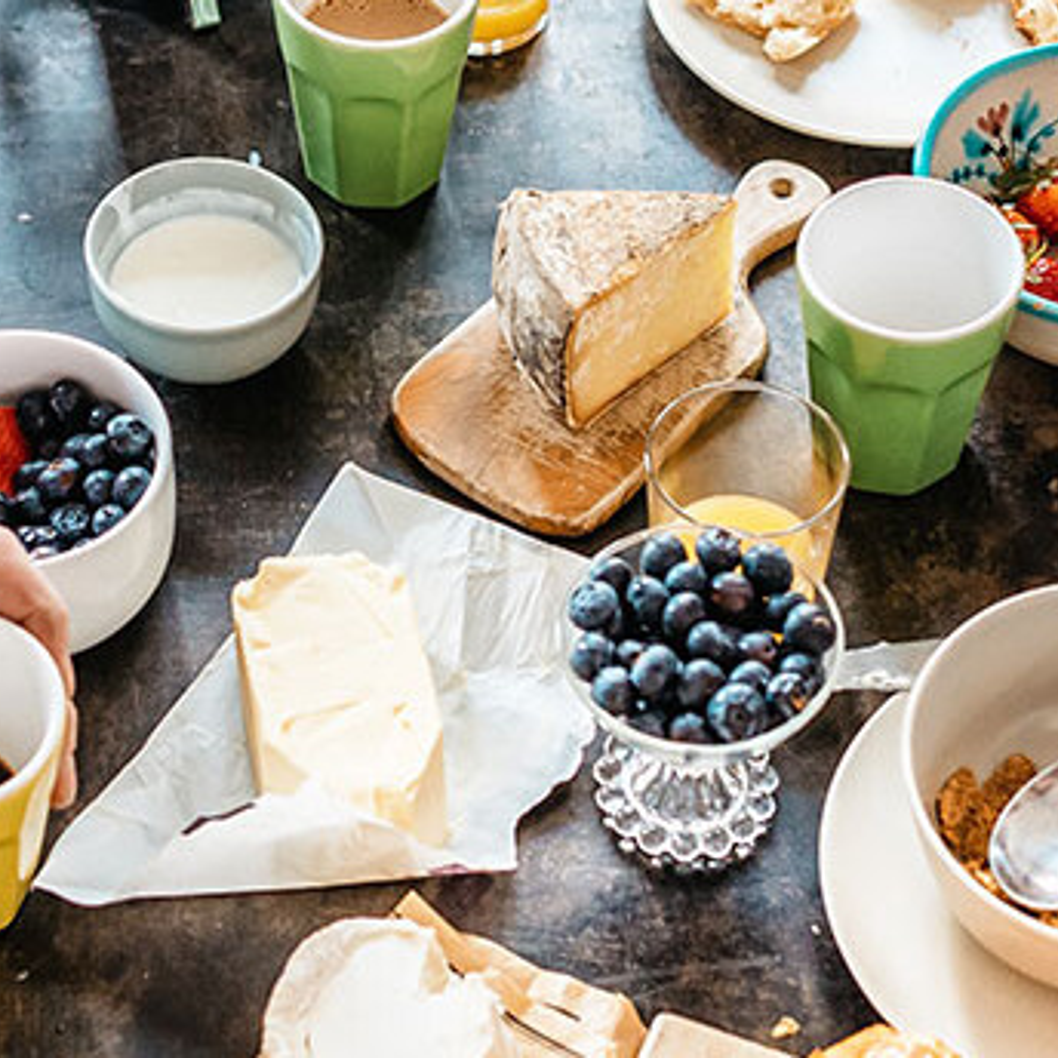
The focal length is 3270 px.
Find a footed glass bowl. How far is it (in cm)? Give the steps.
Position in the image: (693, 773)
Opposite edges: (641, 862), (807, 576)
Size in the image = sqrt((807 - 641)**2 + (862 - 576)**2) = 331 px
True size ~ 10.9 cm
Distance from the camera = focal length * true size / size in the image = 3270 * 10.9 / 331 = 107.7 cm
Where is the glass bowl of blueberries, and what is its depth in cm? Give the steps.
Position in the image: (696, 687)
Opposite edges: (678, 871), (711, 530)
Size in the image = sqrt((711 - 678)**2 + (871 - 530)**2) = 343 px
True size ~ 10.9 cm
Distance from the camera = focal length * true size / size in the image = 3270 * 10.9 / 343 = 103.9 cm
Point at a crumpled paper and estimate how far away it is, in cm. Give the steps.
Position in the image: (318, 835)
Opposite edges: (78, 902), (582, 570)
Size in the image = sqrt((582 - 78)**2 + (902 - 570)**2) = 604 px
True size ~ 20.4 cm
Distance from the camera = focal length * true size / size in the image = 3270 * 20.4 / 604 = 110.4 cm
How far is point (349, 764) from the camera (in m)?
1.074
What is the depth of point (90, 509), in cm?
111.4
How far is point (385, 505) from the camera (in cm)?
117.7
